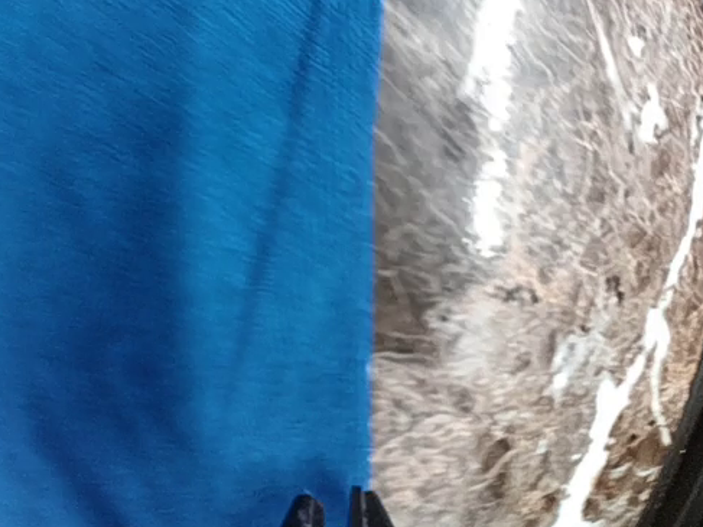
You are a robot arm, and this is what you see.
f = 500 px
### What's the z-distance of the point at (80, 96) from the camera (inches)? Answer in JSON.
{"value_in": 3.2}

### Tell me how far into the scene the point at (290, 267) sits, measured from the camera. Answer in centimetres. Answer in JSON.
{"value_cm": 9.2}

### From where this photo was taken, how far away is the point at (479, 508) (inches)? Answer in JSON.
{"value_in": 4.8}

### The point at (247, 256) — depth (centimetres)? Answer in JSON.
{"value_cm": 9.1}

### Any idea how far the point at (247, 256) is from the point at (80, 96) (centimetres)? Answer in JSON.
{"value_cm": 4.5}

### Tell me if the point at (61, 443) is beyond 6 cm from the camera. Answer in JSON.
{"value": true}

